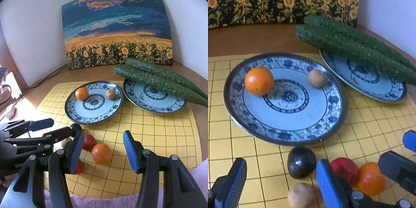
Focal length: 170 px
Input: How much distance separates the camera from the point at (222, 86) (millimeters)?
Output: 190 millimeters
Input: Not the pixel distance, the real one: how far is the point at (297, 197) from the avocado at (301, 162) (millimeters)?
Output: 30 millimeters
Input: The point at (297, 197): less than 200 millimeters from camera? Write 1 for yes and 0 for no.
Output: 1
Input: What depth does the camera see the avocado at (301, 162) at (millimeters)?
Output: 132 millimeters
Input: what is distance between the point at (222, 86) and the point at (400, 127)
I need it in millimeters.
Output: 262 millimeters
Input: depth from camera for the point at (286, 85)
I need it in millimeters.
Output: 214 millimeters
